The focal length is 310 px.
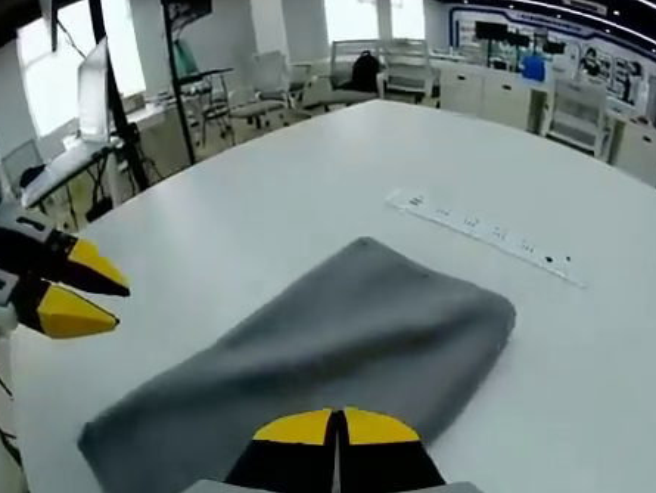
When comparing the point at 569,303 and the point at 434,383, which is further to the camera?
the point at 569,303

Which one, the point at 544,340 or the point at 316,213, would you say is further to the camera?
the point at 316,213

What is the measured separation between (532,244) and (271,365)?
0.343m

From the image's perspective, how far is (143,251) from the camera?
40.6 centimetres

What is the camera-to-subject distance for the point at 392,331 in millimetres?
257

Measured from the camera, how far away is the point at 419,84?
2594 mm

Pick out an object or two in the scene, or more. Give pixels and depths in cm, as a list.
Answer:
- white power strip (481, 236): 36.1 cm

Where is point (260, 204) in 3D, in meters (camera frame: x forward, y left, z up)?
(0.470, 0.104, 0.066)

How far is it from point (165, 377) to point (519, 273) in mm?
376

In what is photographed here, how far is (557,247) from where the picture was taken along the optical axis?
33.2 cm

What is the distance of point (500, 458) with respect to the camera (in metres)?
0.159

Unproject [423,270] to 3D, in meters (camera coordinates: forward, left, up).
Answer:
(0.305, -0.097, -0.024)

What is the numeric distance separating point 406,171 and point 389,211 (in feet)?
0.452

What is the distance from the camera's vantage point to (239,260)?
36.4cm

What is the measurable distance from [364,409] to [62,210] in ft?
11.051

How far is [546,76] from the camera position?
2.025 meters

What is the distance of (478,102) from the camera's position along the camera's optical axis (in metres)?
2.319

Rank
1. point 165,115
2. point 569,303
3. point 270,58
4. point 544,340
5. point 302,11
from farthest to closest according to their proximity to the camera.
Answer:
point 302,11, point 270,58, point 165,115, point 569,303, point 544,340
